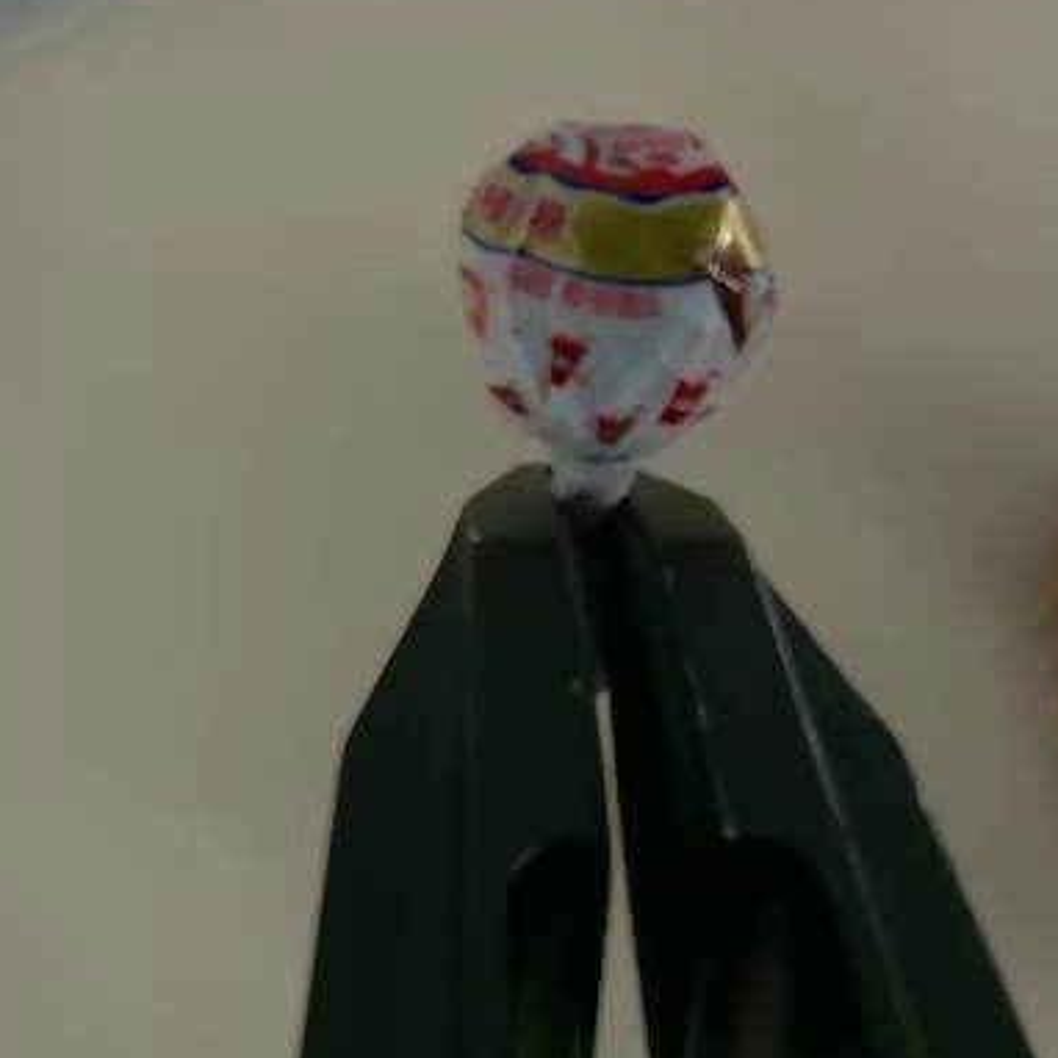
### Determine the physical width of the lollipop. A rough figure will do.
1 inch

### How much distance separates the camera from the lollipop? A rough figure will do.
3 inches

